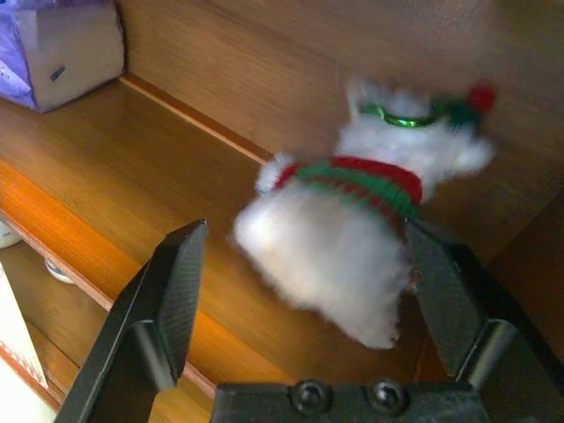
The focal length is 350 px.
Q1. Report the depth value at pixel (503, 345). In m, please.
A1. 0.070 meters, roughly.

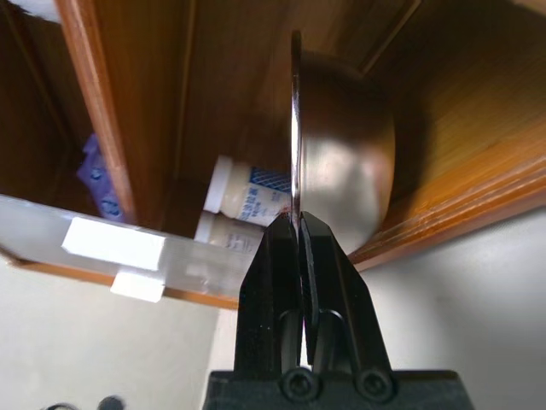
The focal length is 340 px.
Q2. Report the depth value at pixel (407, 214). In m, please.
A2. 0.181 meters, roughly.

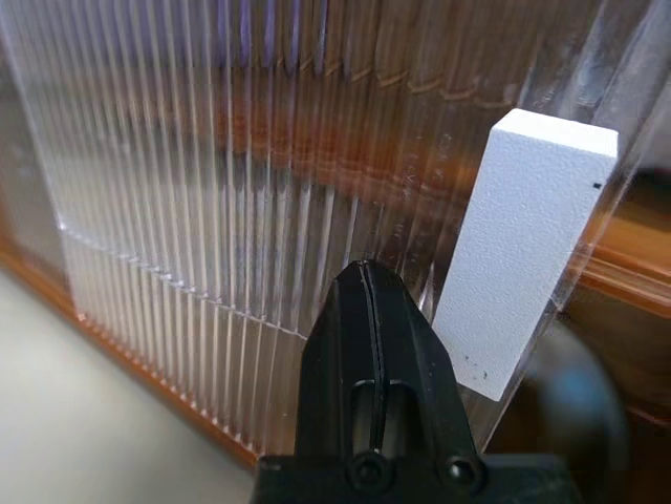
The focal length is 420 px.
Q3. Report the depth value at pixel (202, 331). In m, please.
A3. 0.169 meters, roughly.

